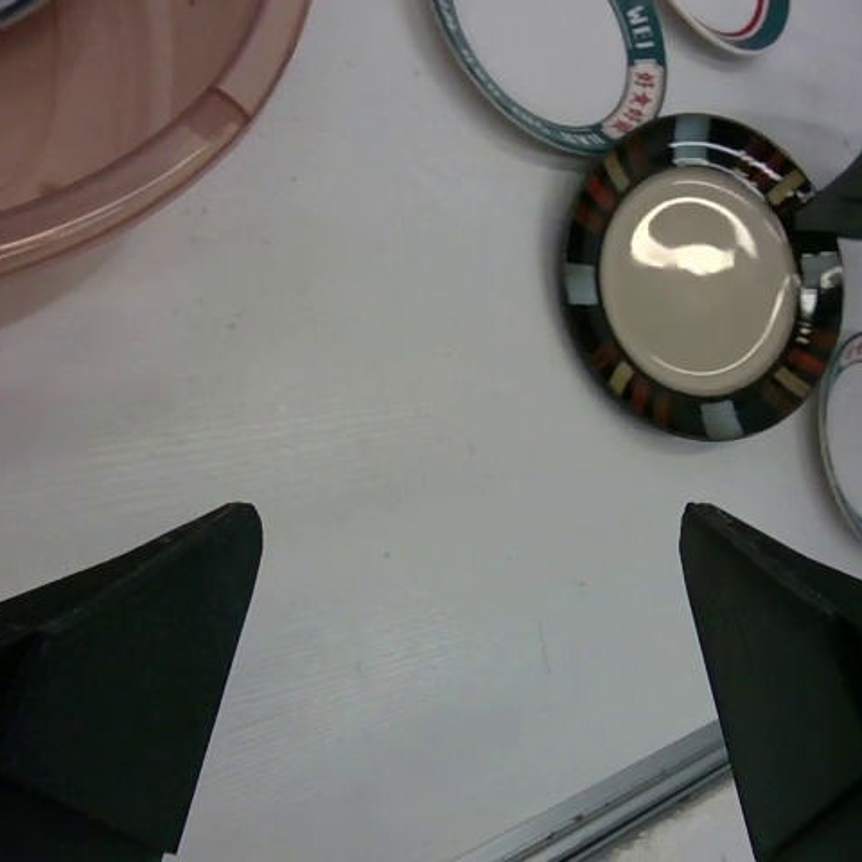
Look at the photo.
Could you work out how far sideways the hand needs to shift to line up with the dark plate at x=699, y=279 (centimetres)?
Right: 15.8 centimetres
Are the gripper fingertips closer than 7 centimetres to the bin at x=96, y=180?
Nope
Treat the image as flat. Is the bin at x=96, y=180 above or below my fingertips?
Above
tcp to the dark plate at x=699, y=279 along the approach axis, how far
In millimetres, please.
341 millimetres
